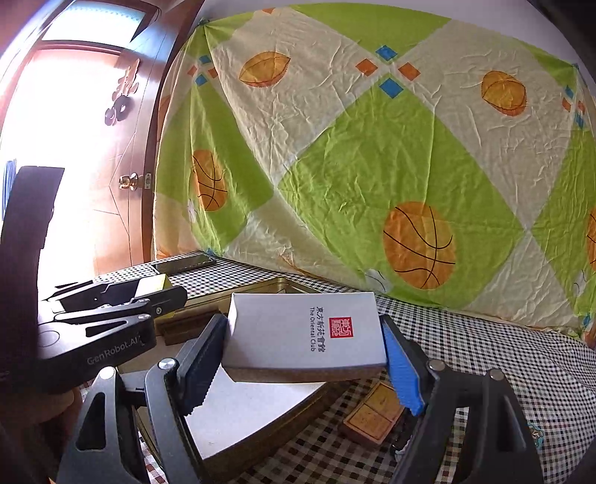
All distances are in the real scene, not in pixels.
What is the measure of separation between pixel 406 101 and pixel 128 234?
95.1cm

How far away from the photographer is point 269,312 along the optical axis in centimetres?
10.8

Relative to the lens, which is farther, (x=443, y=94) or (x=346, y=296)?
(x=443, y=94)

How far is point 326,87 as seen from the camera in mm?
378

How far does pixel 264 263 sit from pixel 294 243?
94 mm

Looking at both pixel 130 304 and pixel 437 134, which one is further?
pixel 437 134

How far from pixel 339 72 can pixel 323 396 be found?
1.784 ft

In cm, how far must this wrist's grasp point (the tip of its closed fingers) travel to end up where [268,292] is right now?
24.8

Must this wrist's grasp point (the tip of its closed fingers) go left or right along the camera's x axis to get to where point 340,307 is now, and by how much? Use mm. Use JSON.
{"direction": "right", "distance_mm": 19}

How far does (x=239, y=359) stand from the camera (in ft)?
0.300

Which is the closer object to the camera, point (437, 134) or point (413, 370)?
point (413, 370)

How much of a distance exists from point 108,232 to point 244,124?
826 millimetres

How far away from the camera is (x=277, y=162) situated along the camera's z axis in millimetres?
458

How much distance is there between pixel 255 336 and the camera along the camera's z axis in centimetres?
9.9

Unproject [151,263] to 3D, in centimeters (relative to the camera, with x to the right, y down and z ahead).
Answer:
(-37.5, 1.8, 48.5)

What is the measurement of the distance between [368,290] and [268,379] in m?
0.409

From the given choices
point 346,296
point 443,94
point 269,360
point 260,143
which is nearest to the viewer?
point 269,360

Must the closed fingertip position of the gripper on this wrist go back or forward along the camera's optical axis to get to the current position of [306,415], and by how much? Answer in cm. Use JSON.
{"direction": "forward", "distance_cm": 2.3}

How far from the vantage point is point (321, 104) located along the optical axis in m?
0.392

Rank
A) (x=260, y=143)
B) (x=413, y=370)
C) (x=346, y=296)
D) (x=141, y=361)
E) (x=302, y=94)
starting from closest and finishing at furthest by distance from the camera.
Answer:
(x=413, y=370) → (x=346, y=296) → (x=141, y=361) → (x=302, y=94) → (x=260, y=143)

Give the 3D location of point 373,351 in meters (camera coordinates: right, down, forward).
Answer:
(0.033, 0.043, 0.093)

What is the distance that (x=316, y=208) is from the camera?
0.452 m

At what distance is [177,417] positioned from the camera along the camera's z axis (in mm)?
46

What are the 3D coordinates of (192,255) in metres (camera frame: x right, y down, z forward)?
(-0.305, -0.003, 0.590)

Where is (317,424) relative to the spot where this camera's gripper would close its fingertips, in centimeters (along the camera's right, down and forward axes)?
(1.4, 11.7, 3.8)

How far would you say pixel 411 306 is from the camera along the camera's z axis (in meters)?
0.427

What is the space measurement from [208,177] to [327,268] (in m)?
0.375
